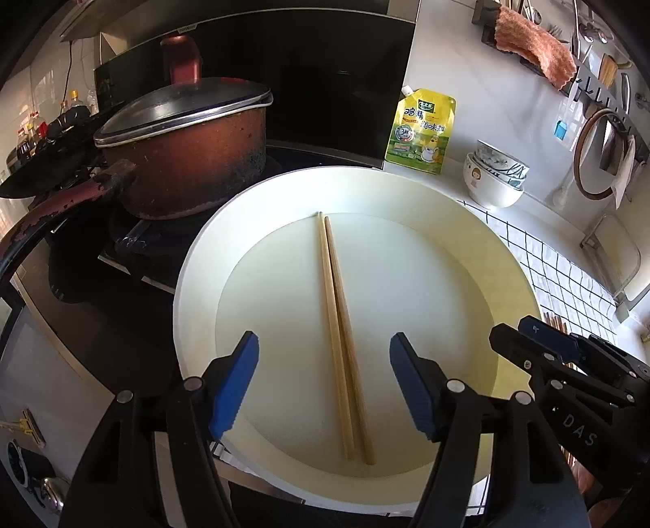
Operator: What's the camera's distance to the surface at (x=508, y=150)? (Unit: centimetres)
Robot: 38.2 cm.
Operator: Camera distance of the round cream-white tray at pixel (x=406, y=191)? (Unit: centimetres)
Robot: 25.3 cm.
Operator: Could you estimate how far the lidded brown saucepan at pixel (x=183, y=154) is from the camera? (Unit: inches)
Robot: 6.0 in.
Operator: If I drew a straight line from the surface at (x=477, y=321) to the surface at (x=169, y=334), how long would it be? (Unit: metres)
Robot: 0.291 m.
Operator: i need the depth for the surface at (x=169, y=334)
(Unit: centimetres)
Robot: 19.0 cm.
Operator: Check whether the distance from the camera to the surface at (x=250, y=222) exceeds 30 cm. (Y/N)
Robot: N.
